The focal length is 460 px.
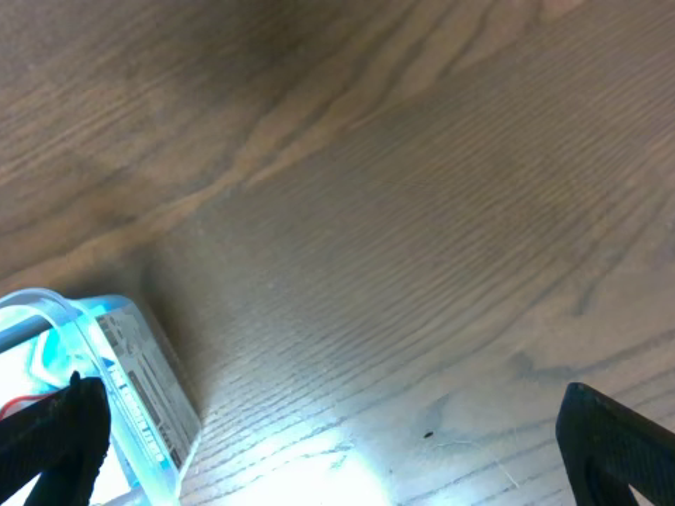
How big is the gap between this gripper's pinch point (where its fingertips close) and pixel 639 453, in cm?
5.4

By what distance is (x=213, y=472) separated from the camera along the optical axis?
0.961 feet

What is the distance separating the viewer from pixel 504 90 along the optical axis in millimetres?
296

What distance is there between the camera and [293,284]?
293mm

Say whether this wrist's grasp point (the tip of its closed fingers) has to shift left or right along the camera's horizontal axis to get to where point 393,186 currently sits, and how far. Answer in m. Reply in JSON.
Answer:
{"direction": "right", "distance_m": 0.037}

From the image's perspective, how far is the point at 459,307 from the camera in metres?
0.30

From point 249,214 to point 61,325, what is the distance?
12.8 centimetres

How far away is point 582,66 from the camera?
0.30 m

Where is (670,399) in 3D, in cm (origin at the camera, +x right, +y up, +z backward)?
(22.2, -9.8, -30.5)

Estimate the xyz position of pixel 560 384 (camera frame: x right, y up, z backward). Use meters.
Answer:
(0.147, -0.087, -0.302)

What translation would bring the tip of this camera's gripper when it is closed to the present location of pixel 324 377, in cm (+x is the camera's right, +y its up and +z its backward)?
(-0.7, -4.6, -20.0)

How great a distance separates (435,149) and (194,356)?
0.669 feet

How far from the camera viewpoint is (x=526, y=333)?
0.30m

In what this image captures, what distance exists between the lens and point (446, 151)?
0.29 metres

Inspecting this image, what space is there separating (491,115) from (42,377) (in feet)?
1.02

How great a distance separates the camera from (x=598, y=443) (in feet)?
0.27

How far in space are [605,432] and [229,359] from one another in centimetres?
24.4

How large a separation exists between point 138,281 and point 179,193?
62 mm

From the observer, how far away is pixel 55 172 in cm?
28.5

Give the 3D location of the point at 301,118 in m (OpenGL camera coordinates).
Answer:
(-0.023, 0.086, -0.291)

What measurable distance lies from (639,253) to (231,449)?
29.6 cm

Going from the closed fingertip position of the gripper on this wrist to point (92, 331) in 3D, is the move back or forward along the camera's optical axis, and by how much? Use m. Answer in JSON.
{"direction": "forward", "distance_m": 0.106}
